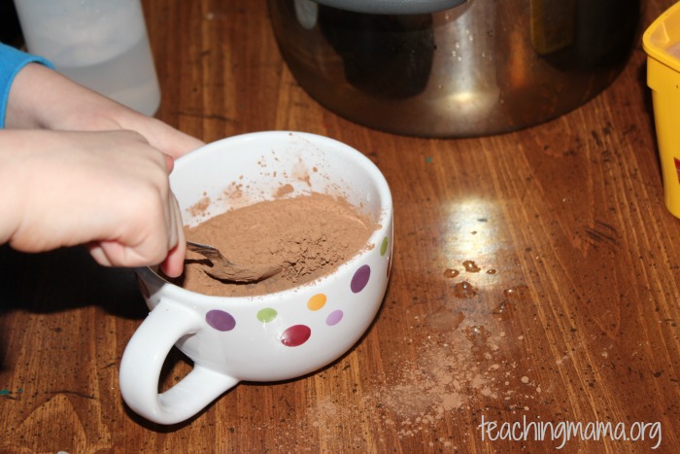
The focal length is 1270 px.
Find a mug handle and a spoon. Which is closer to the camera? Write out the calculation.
Mug handle: at (153, 362), depth ≈ 58.1 cm
Spoon: at (230, 267), depth ≈ 65.6 cm
Comparison: 58.1 < 65.6
Closer: mug handle
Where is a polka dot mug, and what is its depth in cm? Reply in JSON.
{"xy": [262, 318], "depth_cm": 59.9}
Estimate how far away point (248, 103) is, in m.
0.865
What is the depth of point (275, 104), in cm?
86.3
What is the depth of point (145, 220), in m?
0.561
